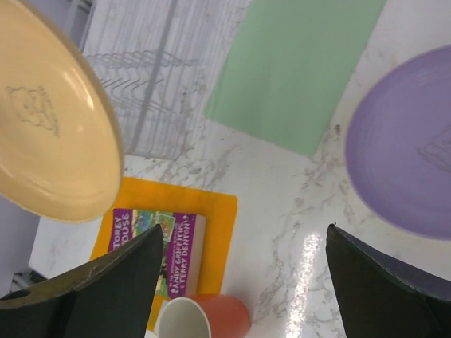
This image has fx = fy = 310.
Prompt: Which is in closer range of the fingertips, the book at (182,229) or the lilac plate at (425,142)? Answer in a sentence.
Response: The lilac plate is nearest.

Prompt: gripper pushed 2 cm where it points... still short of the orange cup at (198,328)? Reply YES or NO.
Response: YES

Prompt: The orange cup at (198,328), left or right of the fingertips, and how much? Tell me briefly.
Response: Looks like 6.1 cm left.

